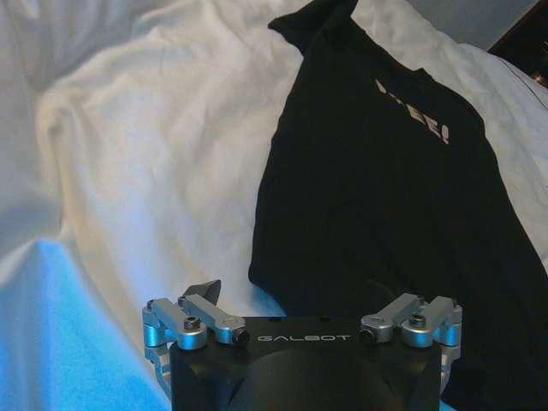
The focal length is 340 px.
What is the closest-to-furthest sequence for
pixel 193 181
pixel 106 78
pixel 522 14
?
pixel 193 181, pixel 106 78, pixel 522 14

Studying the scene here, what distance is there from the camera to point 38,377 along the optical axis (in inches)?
6.80

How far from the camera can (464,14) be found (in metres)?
3.088

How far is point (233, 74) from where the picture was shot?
0.372m

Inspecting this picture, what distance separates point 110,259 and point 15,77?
0.447 feet

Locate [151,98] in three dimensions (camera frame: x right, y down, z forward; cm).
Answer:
(-11.1, -10.0, 30.4)

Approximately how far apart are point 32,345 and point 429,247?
343 mm

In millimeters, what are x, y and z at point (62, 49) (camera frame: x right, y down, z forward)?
(-172, -130, 273)

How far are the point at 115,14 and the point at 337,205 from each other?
0.915ft

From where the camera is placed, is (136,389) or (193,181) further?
(193,181)

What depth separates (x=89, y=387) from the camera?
0.585 ft

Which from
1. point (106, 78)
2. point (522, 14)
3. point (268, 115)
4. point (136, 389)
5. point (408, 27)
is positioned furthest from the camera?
point (522, 14)

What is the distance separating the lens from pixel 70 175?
0.238m

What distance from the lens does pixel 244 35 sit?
1.451 ft

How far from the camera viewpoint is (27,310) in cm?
18.0

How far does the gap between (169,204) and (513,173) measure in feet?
2.523

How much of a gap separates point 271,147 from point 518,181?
2.119 feet

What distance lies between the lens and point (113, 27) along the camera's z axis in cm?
31.9

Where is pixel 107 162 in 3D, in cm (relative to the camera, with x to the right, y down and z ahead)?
(-12.5, -3.5, 25.3)

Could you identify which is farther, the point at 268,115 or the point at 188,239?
the point at 268,115

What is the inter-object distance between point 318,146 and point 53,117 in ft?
0.788

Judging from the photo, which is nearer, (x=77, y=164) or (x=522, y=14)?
(x=77, y=164)

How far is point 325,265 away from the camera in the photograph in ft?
0.903
